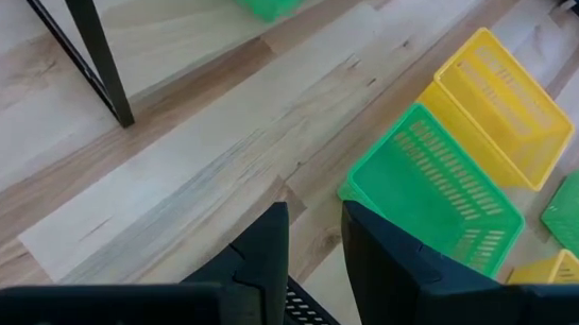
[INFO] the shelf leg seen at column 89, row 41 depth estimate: 17.1 cm.
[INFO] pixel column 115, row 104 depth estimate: 24.5 cm.
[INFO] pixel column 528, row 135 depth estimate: 41.8 cm.
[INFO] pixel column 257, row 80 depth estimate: 34.0 cm.
